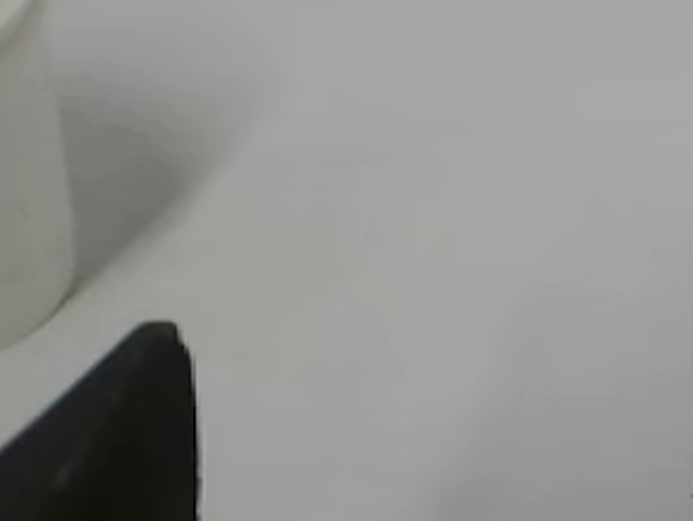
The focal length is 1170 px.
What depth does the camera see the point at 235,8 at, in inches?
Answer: 14.5 inches
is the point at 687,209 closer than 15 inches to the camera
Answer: Yes
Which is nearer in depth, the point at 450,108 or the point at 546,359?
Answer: The point at 546,359
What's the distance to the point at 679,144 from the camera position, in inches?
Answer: 12.5 inches
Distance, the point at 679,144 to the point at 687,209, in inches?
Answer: 1.0 inches
